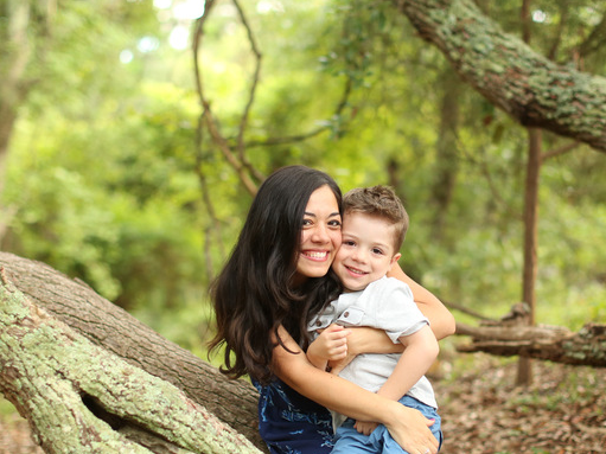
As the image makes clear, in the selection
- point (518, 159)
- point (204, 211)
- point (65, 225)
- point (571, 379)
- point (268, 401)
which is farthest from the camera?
point (204, 211)

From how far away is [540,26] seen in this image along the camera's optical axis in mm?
6127

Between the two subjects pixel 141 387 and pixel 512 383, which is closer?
pixel 141 387

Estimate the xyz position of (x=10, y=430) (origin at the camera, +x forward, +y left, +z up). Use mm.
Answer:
(6802, 2830, -1980)

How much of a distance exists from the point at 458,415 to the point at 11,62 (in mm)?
8809

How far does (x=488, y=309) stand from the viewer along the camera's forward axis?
1041cm

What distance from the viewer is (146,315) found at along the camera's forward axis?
15106 millimetres

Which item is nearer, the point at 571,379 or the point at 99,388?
the point at 99,388

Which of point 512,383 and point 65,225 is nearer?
point 512,383

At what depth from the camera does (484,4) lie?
6016 millimetres

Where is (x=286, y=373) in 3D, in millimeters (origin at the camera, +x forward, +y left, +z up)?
(2559, 61, -550)

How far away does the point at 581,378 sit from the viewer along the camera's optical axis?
5.81 metres

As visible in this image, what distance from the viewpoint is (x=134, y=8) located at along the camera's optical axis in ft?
47.2

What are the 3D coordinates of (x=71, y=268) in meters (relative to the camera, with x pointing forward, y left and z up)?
(14.24, 4.67, -0.85)

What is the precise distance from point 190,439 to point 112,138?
1358 cm

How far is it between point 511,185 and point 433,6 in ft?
18.0

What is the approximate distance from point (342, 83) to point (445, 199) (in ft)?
8.26

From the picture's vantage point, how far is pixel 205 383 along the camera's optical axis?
3112 mm

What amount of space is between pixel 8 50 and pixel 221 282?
961cm

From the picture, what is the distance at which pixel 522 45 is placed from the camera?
4463 mm

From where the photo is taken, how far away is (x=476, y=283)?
421 inches

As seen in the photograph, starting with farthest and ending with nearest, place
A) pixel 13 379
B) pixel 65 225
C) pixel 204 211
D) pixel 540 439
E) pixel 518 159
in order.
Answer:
pixel 204 211, pixel 65 225, pixel 518 159, pixel 540 439, pixel 13 379

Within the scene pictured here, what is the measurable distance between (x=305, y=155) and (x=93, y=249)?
4447 mm
